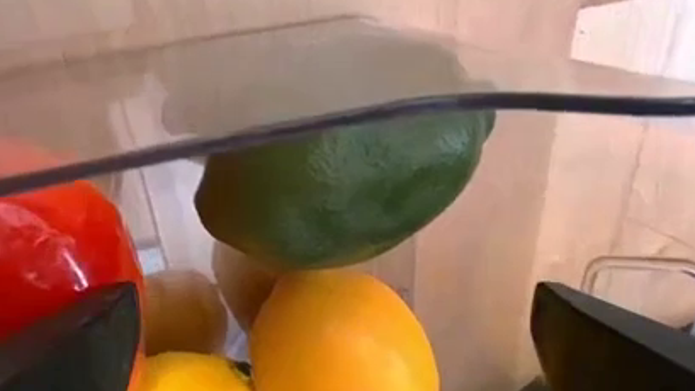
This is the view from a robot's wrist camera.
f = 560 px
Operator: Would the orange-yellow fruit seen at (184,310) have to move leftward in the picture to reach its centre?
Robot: no
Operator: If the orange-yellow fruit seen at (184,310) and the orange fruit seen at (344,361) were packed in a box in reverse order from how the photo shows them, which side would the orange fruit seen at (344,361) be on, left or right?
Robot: left
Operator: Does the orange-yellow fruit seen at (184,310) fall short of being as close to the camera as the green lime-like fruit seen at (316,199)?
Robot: yes
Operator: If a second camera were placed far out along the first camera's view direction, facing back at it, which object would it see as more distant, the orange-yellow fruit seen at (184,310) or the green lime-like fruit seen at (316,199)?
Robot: the green lime-like fruit
